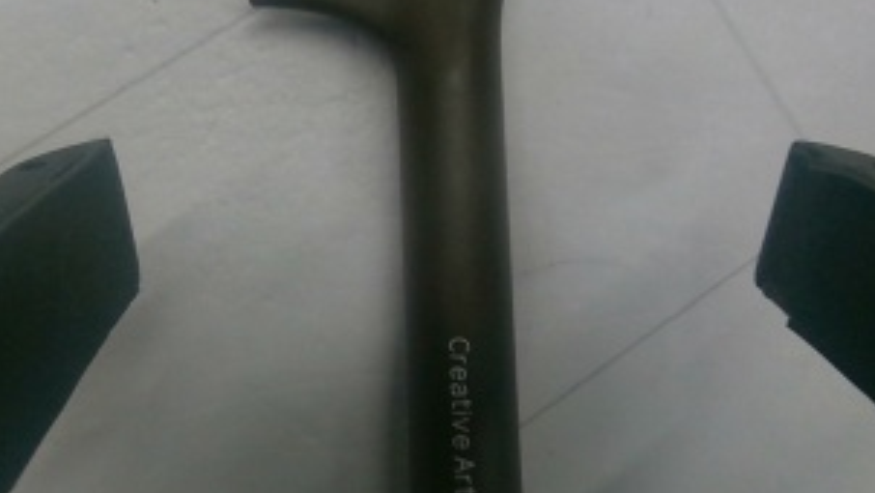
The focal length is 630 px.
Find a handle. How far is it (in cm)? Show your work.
Pixel: (453, 184)
Edges: (407, 297), (509, 294)
Apparent size = √((509 − 407)² + (297 − 294)²) = 102 px
Real size ≈ 1.7 cm
Distance from the camera = focal length × real size / apparent size = 630 × 1.7 / 102 = 10.5 cm
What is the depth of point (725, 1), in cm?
12.6
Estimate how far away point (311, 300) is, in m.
0.117
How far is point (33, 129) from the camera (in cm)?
11.3
